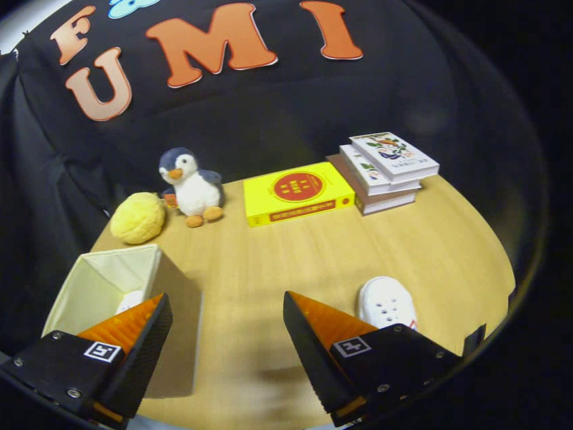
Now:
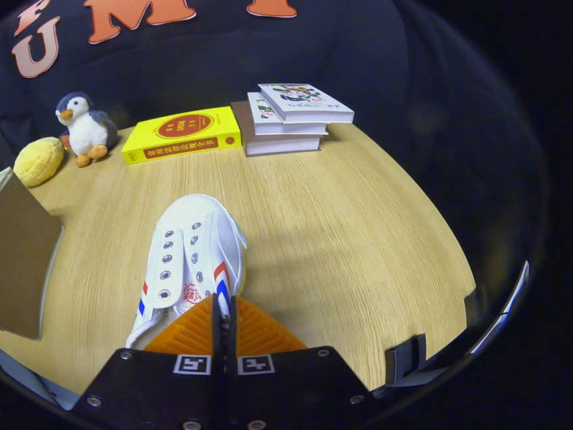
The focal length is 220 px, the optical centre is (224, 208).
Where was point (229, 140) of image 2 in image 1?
[345, 201]
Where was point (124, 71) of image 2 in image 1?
[213, 123]
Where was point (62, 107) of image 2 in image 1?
[168, 164]
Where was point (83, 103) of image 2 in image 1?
[192, 162]
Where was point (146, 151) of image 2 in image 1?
[271, 215]
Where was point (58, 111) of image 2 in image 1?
[164, 168]
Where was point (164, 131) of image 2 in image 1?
[281, 193]
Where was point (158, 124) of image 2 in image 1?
[269, 184]
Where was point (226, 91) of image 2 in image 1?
[314, 141]
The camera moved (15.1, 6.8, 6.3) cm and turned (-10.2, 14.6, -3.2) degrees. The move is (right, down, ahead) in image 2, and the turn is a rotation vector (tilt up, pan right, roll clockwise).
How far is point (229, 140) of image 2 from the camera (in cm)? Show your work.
Same point in image 1: (345, 201)
Lens distortion: too large to triangulate
Depth by eye ≈ 44.5 cm
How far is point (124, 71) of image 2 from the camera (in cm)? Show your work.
Same point in image 1: (213, 123)
Lens distortion: too large to triangulate
Depth by eye ≈ 54.7 cm
